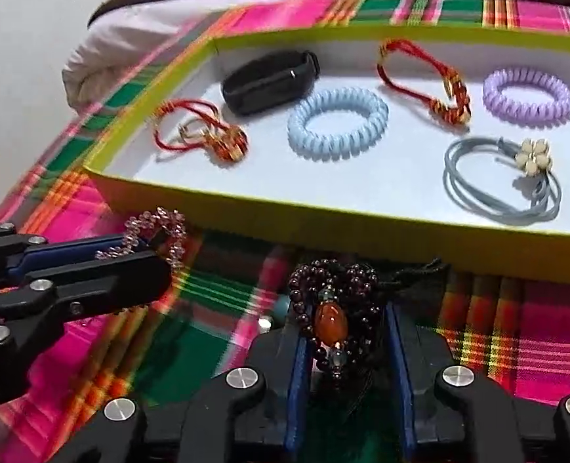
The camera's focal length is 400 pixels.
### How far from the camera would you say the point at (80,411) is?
~6.0 in

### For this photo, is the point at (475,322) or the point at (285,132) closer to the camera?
the point at (475,322)

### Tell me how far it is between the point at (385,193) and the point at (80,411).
~6.8 in

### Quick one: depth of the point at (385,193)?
~7.0 in

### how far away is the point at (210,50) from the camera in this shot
~11.2 in

